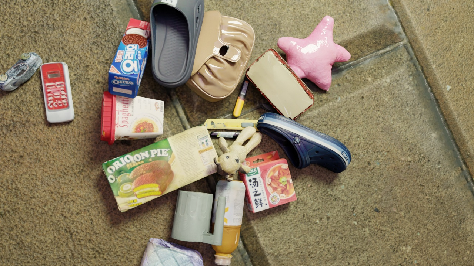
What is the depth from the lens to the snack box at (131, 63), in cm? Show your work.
Opposite edges: (141, 20), (119, 95)
Physical size across the line of sight: about 16.8 cm
Size in pixels = sqrt((141 - 119)^2 + (95 - 20)^2) = 78 px
Focal length: about 340 px
Distance = focal length * physical size / size in pixels = 340 * 16.8 / 78 = 73.2 cm
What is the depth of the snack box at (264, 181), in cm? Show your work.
Opposite edges: (259, 155), (273, 207)
Physical size across the line of sight: about 13.0 cm
Size in pixels = sqrt((273 - 259)^2 + (207 - 155)^2) = 54 px
Distance = focal length * physical size / size in pixels = 340 * 13.0 / 54 = 81.9 cm
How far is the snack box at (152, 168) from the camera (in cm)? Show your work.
Opposite edges: (111, 188), (214, 146)
Physical size across the line of sight: about 24.9 cm
Size in pixels = sqrt((214 - 111)^2 + (188 - 146)^2) = 111 px
Distance = focal length * physical size / size in pixels = 340 * 24.9 / 111 = 76.3 cm
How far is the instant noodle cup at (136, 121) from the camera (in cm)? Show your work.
Opposite edges: (101, 118), (163, 117)
Physical size across the line of sight: about 13.6 cm
Size in pixels = sqrt((163 - 101)^2 + (118 - 117)^2) = 62 px
Distance = focal length * physical size / size in pixels = 340 * 13.6 / 62 = 74.6 cm
